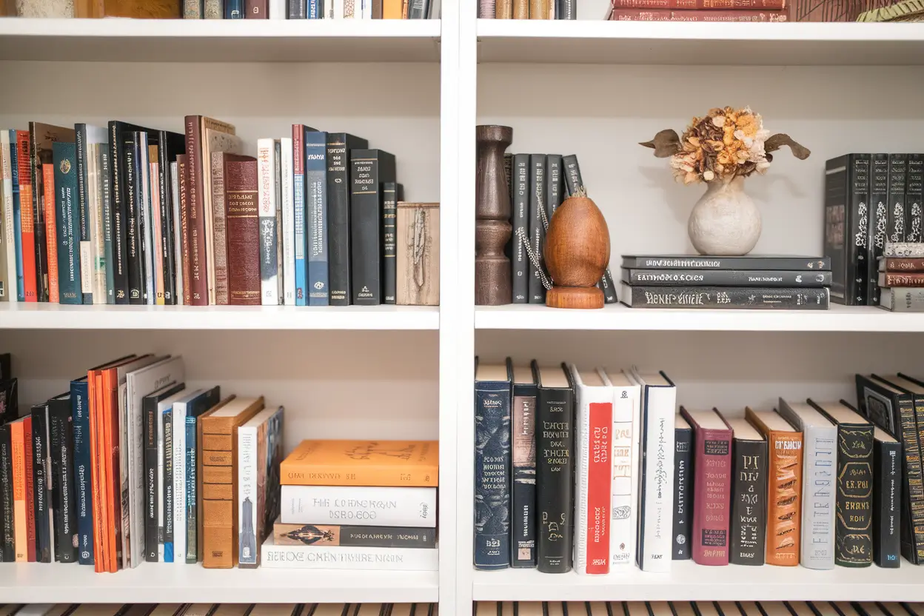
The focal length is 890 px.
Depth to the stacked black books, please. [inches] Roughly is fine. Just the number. 41
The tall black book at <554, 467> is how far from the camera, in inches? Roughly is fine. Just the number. 41
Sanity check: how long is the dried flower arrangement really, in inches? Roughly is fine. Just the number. 8
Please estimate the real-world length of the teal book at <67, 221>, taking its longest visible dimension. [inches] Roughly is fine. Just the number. 8
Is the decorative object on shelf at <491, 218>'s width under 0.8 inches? No.
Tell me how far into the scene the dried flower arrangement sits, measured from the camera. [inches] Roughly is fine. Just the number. 42
